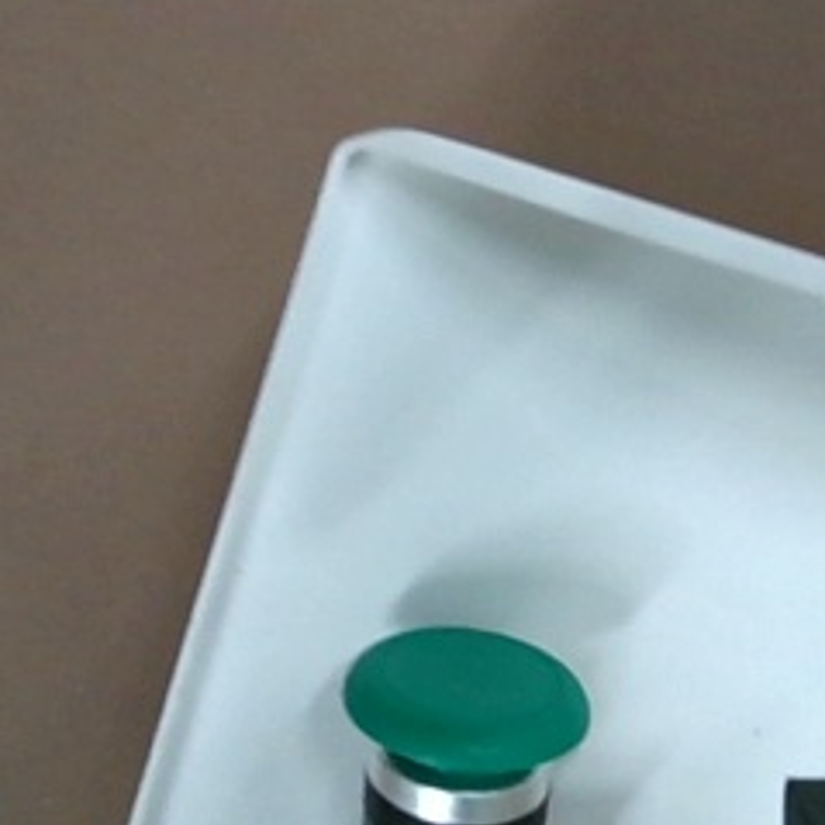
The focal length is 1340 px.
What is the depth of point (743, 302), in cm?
21.6
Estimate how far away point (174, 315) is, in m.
0.295
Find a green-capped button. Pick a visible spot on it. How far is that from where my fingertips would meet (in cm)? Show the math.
Where the fingertips would meet: pixel (389, 806), depth ≈ 16.4 cm
Green-capped button: pixel (464, 709), depth ≈ 20.2 cm
Forward = object depth - fingertip depth = 20.2 - 16.4 = 3.8 cm
Right of the fingertips ≈ 0.9 cm
Down from the fingertips ≈ -0.1 cm
Straight-line distance = √(forward² + right² + down²) = √(3.8² + 0.9² + (-0.1)²) = 3.9 cm
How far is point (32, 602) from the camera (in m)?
0.303
